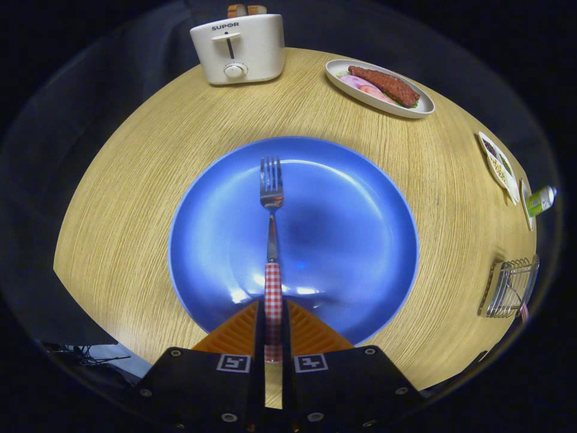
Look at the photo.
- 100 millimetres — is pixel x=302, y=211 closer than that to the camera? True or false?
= false
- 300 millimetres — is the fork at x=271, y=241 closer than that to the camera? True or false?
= true
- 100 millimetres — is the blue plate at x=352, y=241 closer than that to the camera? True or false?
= false
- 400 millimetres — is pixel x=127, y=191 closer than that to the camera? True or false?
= true
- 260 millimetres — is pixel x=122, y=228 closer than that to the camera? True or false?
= true
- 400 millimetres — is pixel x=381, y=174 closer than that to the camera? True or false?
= true
